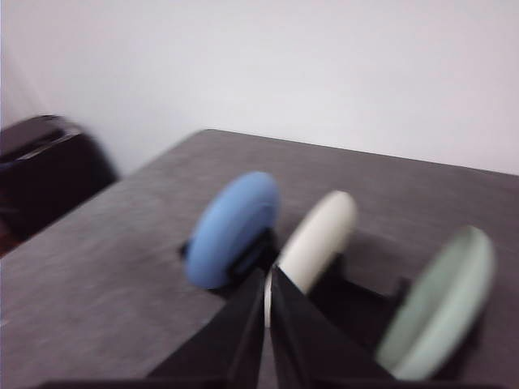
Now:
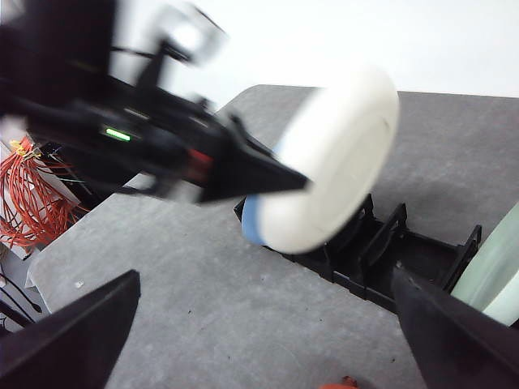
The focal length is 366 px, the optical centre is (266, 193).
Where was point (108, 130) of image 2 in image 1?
moved
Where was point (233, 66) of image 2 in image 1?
[187, 109]
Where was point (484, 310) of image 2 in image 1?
[405, 357]
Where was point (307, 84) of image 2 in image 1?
[256, 132]
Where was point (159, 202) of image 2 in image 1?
[99, 238]
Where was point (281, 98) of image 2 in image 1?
[233, 143]
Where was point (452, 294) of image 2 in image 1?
[381, 341]
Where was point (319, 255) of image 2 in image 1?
hidden
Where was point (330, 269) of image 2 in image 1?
hidden
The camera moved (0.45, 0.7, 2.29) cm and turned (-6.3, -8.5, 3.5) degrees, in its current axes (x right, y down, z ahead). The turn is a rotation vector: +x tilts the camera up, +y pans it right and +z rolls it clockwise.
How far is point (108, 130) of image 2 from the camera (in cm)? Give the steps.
Match in image 1: it moved, so can't triangulate
Estimated depth ≈ 21.8 cm
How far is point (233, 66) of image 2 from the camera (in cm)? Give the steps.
Match in image 1: (187, 109)
Lens distortion: small
Corrected for the turn = (187, 109) rotated by (6.3, 8.5, -3.5) degrees = (235, 71)
Disparity in y = 71 − 66 = 5 px, too small to triangulate
Estimated depth ≈ 116.5 cm
